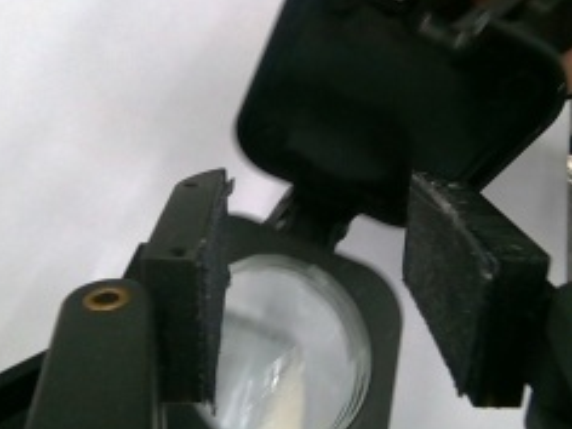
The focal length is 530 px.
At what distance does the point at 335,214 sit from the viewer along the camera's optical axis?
0.562 feet

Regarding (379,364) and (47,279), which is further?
(47,279)

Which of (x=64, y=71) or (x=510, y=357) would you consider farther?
(x=64, y=71)

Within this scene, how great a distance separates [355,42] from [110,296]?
87 millimetres

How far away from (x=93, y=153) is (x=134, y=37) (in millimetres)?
80

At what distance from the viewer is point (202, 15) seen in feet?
1.021

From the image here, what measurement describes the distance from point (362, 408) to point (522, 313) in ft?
0.288

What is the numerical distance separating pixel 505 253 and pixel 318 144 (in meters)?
0.082

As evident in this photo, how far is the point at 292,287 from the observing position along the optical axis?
0.537ft

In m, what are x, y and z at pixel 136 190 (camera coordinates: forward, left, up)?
(0.249, 0.072, 0.012)

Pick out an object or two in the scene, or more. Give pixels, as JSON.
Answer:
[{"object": "clear container", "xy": [296, 357]}]

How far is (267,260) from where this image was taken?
16.4 cm

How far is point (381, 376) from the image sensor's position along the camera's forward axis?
0.158 meters

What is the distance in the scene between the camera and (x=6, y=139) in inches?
9.40

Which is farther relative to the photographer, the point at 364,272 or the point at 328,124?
the point at 364,272

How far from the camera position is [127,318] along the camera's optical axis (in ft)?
0.224

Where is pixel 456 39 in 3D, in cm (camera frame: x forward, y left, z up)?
(12.4, -4.0, 4.1)

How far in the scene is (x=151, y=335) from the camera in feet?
0.215
